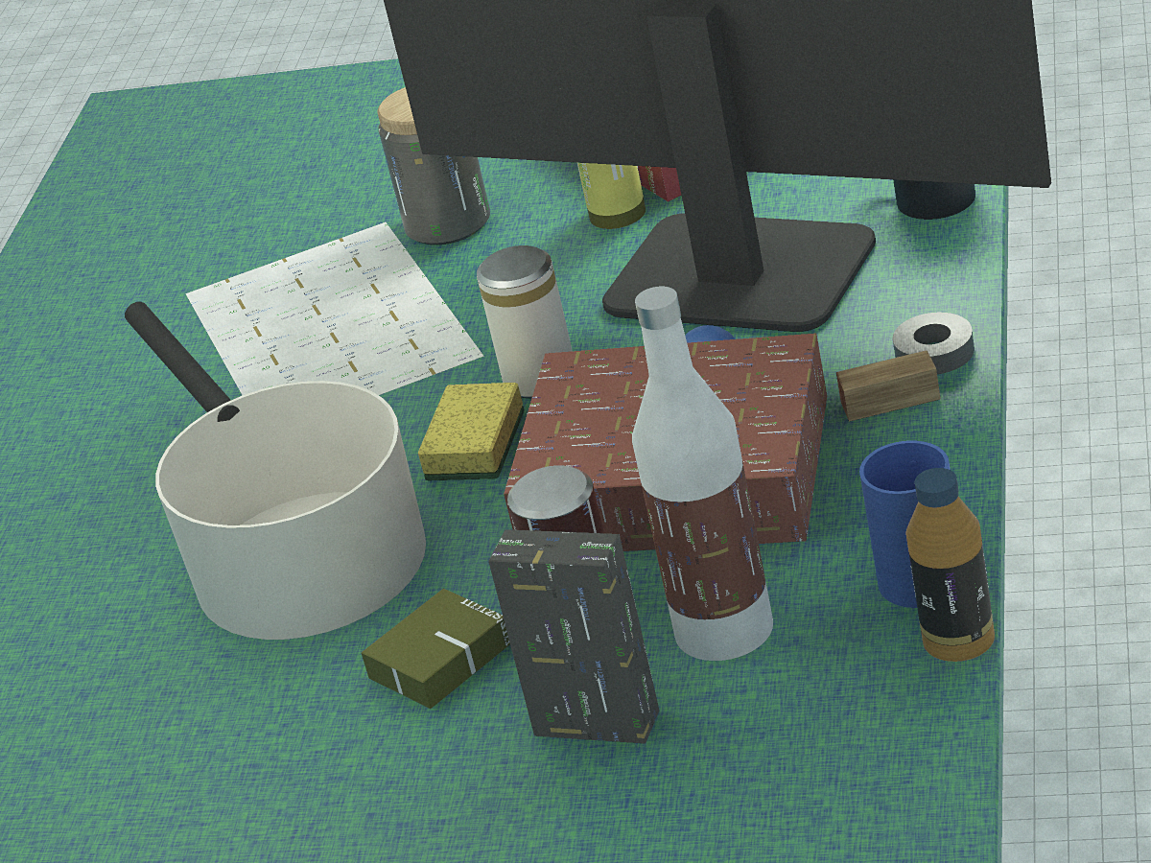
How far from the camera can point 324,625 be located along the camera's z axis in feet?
7.197

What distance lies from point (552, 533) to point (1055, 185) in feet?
8.245

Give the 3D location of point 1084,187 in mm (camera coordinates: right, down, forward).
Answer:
(791, -380, 4291)

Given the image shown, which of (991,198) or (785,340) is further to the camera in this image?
(991,198)

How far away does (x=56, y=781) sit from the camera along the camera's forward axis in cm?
210.7

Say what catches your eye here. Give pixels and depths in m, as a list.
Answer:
- bottle (949, 571): 1.975 m
- sponge (471, 431): 2.339 m

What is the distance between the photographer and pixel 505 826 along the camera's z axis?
1.968 metres

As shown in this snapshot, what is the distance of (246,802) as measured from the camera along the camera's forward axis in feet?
6.708

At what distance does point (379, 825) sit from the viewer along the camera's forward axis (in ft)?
6.546

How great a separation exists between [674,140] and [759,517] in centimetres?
41.7

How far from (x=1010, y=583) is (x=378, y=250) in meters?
1.184

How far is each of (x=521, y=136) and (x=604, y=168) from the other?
10.6cm

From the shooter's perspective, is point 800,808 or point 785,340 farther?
point 785,340

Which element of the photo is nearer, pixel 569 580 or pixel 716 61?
pixel 569 580

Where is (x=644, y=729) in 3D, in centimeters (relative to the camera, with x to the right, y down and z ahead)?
(5.0, 21.7, 200.8)

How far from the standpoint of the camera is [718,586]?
80.13 inches

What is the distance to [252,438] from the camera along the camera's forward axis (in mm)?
2313

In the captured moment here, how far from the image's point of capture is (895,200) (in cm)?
257.9
